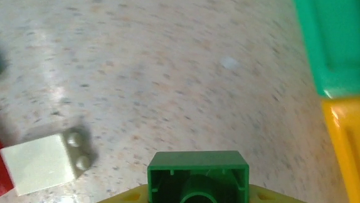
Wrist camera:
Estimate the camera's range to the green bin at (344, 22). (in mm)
119 millimetres from the camera.

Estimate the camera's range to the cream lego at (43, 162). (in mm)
149 millimetres from the camera.

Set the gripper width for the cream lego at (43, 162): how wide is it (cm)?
My estimate is 3 centimetres.

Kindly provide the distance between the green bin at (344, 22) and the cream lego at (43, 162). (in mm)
It comes to 185 millimetres.

